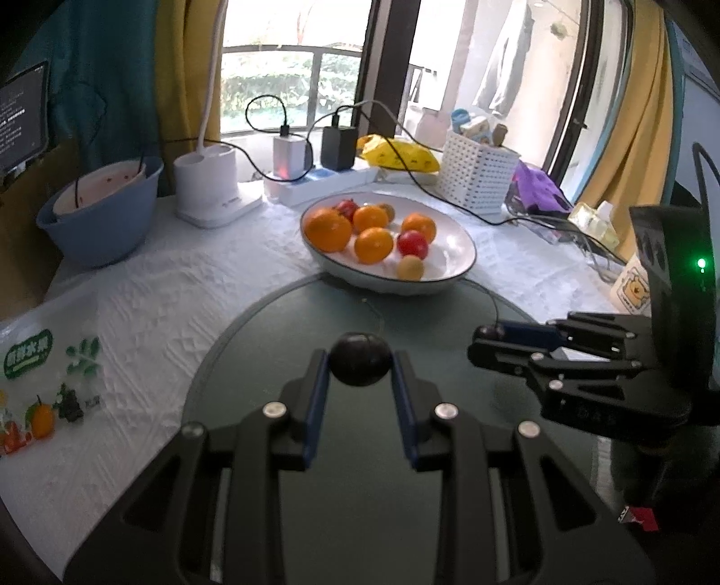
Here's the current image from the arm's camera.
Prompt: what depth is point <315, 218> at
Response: 24.0 centimeters

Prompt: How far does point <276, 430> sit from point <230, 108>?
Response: 200.8 centimeters

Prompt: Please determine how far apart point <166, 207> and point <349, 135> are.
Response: 28.5 centimeters

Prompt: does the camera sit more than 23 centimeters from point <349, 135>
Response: yes

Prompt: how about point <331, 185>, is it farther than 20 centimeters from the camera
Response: yes

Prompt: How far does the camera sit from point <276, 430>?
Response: 7.3 centimeters

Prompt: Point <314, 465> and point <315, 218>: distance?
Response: 19.7 centimeters

